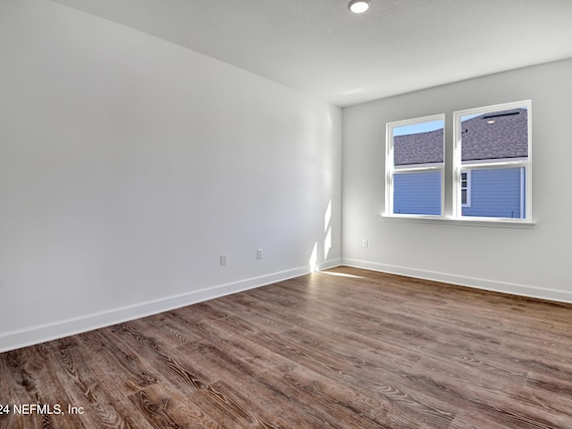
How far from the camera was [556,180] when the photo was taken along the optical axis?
3.43 m

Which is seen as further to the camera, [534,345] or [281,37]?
[281,37]

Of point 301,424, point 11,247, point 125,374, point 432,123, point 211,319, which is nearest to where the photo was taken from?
point 301,424

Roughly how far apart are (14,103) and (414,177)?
445cm

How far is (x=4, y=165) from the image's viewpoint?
2374mm

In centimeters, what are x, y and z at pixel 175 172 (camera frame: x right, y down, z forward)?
(-112, -43, 330)

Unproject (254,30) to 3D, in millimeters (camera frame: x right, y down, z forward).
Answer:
(-279, -1670, 2911)

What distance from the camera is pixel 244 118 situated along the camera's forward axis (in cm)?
390

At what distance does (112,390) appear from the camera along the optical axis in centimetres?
188

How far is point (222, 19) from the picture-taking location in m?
2.74

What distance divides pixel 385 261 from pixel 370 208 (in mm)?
855

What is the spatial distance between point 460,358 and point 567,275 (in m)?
2.20

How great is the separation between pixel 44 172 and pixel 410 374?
9.95 feet

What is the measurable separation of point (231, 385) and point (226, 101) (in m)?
2.95

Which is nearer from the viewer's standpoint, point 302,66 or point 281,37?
point 281,37

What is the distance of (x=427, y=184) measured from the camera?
4.48 metres

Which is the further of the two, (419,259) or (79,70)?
(419,259)

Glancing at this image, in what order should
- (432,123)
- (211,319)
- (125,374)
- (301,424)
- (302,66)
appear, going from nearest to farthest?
(301,424), (125,374), (211,319), (302,66), (432,123)

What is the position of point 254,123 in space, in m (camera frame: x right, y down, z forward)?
(-0.38, -1.14, 4.01)

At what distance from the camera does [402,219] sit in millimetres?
4645

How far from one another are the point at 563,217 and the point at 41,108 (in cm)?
505

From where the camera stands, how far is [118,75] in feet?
9.50

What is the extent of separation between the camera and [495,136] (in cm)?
381
